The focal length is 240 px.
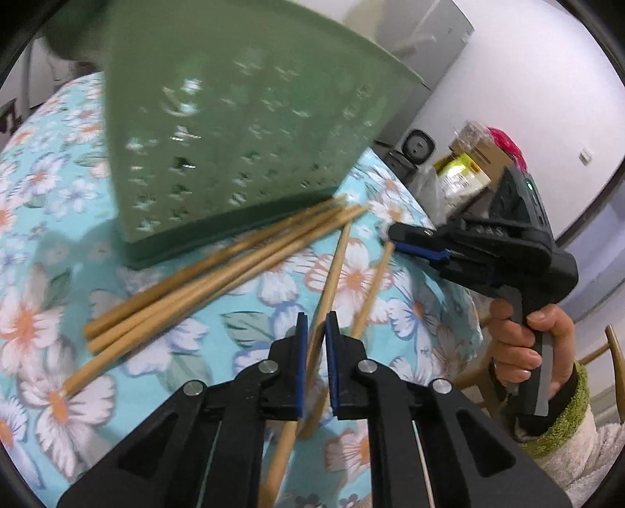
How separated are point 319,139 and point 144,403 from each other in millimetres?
171

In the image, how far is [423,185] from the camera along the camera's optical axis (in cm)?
118.8

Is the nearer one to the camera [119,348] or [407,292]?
[119,348]

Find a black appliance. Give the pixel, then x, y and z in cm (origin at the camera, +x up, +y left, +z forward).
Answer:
(418,147), at (86.2, -78.7, 151.1)

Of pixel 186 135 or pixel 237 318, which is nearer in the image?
pixel 186 135

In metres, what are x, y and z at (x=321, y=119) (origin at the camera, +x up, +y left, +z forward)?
(0.081, -0.005, 0.118)

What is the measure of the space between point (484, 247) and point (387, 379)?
13.7cm

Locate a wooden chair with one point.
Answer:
(618, 372)

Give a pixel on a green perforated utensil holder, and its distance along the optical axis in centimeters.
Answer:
[242, 129], 9.5 centimeters

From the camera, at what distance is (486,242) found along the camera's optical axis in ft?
0.461

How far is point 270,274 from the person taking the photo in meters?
0.145

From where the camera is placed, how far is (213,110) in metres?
0.076

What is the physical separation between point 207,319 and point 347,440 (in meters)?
0.101

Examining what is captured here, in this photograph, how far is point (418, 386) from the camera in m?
0.070

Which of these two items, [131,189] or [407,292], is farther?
[407,292]

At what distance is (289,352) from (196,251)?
8.4cm

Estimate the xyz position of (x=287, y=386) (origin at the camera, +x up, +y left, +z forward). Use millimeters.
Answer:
(-41, 8, 73)

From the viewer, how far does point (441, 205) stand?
3.726 feet

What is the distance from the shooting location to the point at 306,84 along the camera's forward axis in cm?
8.9

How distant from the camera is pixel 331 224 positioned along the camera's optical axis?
0.607 ft
